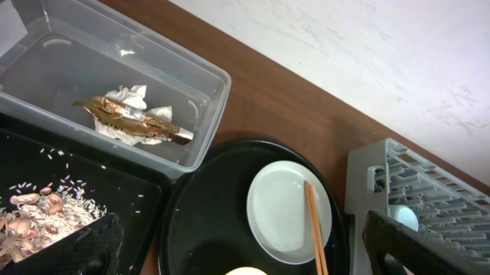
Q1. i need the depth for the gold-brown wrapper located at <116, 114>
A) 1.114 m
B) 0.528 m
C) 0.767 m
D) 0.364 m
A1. D)

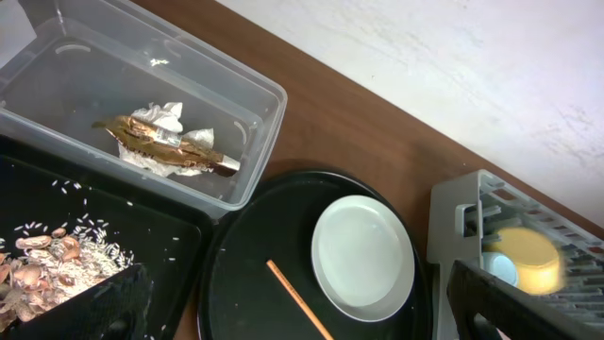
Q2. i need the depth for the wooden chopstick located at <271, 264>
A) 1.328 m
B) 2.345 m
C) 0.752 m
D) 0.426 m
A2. D)

